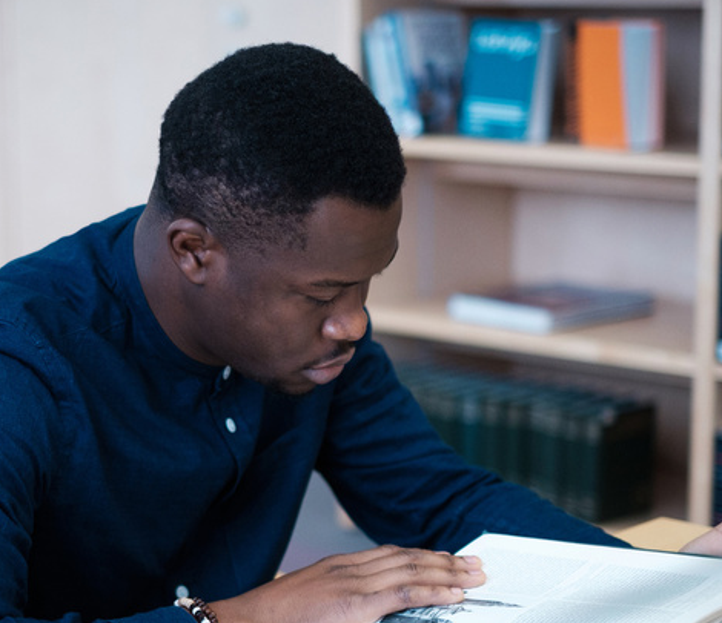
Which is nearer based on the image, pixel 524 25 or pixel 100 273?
pixel 100 273

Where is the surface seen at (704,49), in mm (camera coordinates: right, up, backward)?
(656, 501, -2585)

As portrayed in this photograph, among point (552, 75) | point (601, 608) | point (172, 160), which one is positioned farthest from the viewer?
point (552, 75)

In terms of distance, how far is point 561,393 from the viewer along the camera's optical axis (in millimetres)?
3096

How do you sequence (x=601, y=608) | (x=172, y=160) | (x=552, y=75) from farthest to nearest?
1. (x=552, y=75)
2. (x=172, y=160)
3. (x=601, y=608)

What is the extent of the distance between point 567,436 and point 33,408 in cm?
205

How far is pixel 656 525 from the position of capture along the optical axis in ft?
4.53

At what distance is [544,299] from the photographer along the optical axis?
3.04m

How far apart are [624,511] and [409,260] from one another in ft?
2.55

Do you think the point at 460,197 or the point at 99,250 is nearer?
the point at 99,250

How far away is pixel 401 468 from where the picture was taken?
1.39m

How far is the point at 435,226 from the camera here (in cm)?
323

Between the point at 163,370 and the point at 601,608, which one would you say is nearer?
the point at 601,608

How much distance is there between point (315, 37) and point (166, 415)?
2403 mm

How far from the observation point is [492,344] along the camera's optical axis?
2939 millimetres

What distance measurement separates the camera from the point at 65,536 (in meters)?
1.15

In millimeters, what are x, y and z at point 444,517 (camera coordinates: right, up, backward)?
(86, -212, -1362)

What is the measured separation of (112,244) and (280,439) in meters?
0.26

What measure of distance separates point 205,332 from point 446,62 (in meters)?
2.02

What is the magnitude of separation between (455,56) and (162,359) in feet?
6.68

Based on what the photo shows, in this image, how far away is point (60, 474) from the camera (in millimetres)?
1109

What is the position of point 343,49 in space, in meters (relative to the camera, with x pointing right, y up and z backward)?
(-0.04, 0.59, -3.04)

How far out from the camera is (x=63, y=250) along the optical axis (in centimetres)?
122
